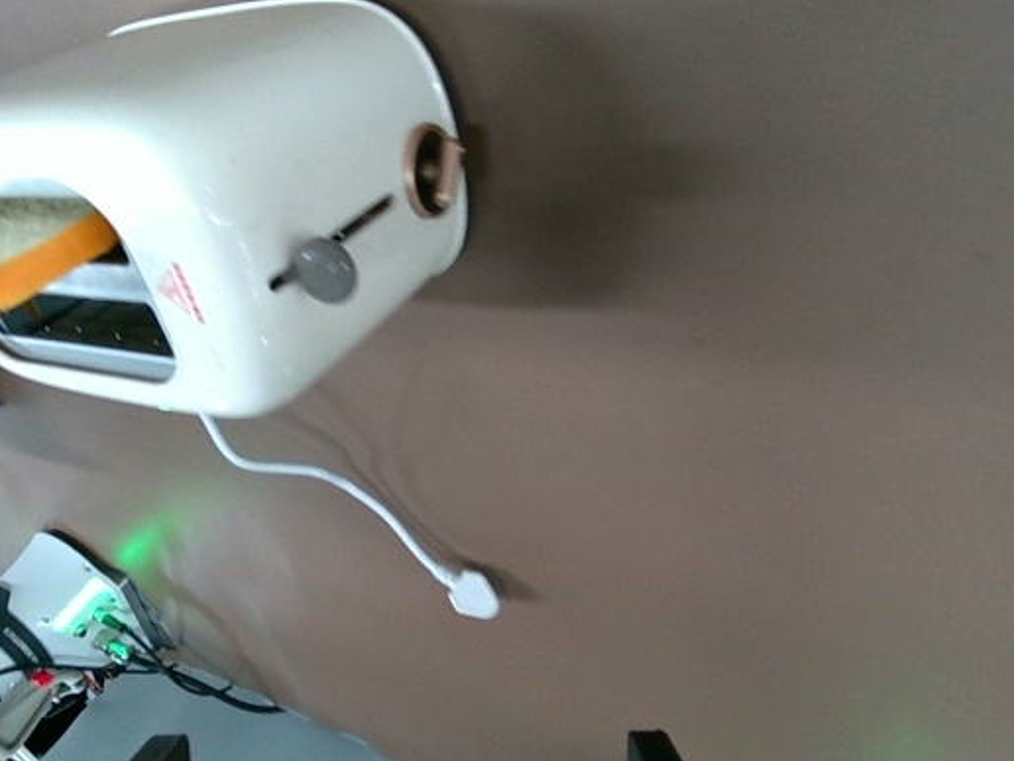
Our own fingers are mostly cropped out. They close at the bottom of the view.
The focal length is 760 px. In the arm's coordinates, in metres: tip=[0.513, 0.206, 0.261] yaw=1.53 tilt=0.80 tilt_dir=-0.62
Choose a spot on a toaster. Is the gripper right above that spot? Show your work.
Toaster: at (266, 146)
Where the gripper would land: (746, 211)
Gap right in the picture ≈ -0.143 m
Gap up in the picture ≈ 0.045 m
Picture right, in the arm's axes = (cos(yaw), sin(yaw)) = (cos(1.53), sin(1.53)) = (0.041, 0.999)
Picture up, in the arm's axes = (-sin(yaw), cos(yaw)) = (-0.999, 0.041)
Move = gap right × picture right + gap up × picture up = -0.143 × (0.041, 0.999) + 0.045 × (-0.999, 0.041) = (-0.051, -0.141) m
New position = tip + move = (0.513, 0.206) + (-0.051, -0.141) = (0.462, 0.065) m
Length of the move = √((-0.051)² + (-0.141)²) = 0.150 m
Lined up (within 0.02 m)? 0.150 ≥ 0.02, so no
